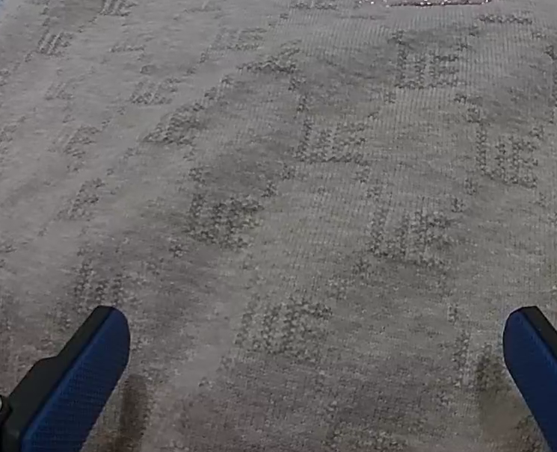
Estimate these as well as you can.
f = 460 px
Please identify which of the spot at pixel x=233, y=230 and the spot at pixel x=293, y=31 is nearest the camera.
the spot at pixel x=233, y=230
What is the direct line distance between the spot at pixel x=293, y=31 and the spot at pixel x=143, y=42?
80 mm
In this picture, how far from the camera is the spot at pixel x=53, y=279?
150 mm
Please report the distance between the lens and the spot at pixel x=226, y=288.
144 mm
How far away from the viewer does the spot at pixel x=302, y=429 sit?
118 mm
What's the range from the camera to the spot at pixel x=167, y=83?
196 mm
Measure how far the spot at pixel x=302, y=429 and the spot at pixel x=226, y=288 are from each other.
50 mm
